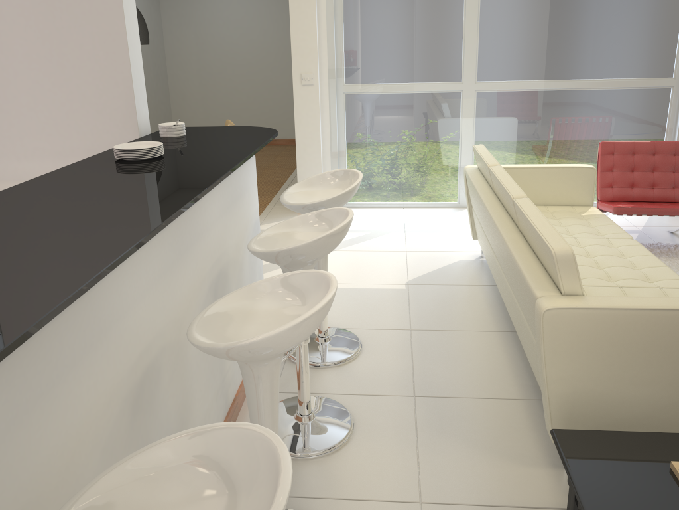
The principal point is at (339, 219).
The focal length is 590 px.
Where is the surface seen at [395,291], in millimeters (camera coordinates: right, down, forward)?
(393, 496, 4116)

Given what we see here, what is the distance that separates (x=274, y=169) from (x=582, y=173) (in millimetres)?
4731

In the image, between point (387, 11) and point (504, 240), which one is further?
point (387, 11)

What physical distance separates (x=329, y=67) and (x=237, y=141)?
3043mm

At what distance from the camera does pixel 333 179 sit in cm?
328

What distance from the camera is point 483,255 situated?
471cm

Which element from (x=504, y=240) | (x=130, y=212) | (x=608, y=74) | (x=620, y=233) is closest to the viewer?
(x=130, y=212)

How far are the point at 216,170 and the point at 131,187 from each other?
36 cm

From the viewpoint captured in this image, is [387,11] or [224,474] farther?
[387,11]

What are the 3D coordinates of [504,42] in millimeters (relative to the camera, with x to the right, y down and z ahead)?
(1584, -1697, 5621)

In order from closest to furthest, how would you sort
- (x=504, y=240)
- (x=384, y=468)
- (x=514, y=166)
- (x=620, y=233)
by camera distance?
(x=384, y=468)
(x=504, y=240)
(x=620, y=233)
(x=514, y=166)

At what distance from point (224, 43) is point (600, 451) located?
362 inches

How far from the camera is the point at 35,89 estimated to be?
3.15m

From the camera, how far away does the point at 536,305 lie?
221 centimetres

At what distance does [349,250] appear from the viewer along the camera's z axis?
4.94 m

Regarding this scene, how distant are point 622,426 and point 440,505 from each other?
2.49 feet

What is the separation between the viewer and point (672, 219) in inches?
218

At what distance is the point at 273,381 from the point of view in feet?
5.72

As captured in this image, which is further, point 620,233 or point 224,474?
point 620,233

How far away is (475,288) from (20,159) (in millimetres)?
2976

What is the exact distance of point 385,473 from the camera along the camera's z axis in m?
2.39

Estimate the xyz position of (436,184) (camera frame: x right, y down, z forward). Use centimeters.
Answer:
(101, -37, 608)

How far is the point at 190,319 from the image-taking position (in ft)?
7.09
